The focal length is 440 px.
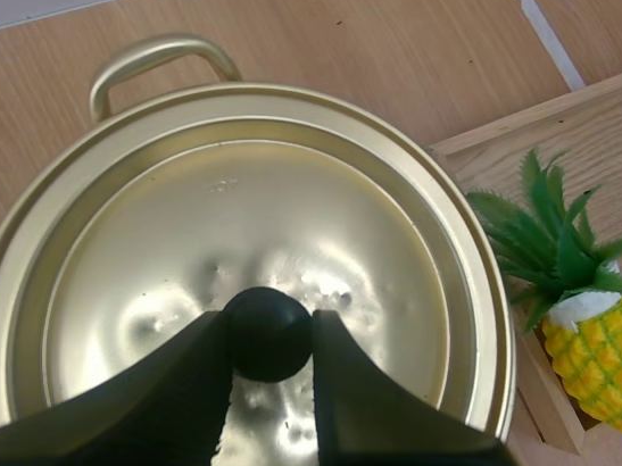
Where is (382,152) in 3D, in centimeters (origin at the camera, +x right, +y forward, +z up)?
(2.6, 16.0, 2.9)

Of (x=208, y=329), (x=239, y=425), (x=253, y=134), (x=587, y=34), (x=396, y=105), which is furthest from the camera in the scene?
(x=587, y=34)

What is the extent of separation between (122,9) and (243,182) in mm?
159

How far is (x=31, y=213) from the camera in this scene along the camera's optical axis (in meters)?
0.139

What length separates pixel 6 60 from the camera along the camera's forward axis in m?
0.223

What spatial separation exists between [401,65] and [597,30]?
14.3cm

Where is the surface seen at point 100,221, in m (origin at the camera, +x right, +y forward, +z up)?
(-0.068, 0.143, 0.004)

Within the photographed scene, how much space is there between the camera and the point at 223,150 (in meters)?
0.151

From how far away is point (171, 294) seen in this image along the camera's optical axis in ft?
0.472

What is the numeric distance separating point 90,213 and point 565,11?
309 mm

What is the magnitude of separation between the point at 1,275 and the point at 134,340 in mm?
45

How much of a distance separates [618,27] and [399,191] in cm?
24.6

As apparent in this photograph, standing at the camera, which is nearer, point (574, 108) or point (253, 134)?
point (253, 134)

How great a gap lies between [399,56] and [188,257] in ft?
0.601

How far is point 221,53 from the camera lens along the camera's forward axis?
14.7 centimetres

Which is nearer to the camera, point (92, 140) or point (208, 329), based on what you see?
point (208, 329)

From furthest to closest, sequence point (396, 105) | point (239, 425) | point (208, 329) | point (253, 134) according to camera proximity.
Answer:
1. point (396, 105)
2. point (253, 134)
3. point (239, 425)
4. point (208, 329)

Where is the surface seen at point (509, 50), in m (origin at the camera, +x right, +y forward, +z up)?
(0.124, 0.269, 0.114)

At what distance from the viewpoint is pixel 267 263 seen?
0.486ft

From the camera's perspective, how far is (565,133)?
252mm

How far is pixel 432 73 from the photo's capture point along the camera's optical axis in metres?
0.258

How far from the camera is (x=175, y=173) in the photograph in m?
0.148

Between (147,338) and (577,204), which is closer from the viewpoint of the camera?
(147,338)
